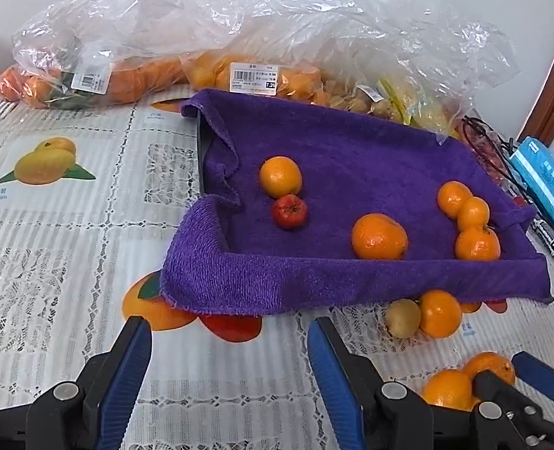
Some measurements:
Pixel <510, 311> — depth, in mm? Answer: About 267 millimetres
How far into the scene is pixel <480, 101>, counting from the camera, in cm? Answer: About 57.9 centimetres
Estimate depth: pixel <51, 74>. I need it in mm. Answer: About 258 millimetres
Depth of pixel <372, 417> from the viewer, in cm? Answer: About 7.1 centimetres
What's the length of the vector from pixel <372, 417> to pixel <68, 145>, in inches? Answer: About 12.0 inches
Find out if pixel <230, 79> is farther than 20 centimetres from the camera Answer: Yes
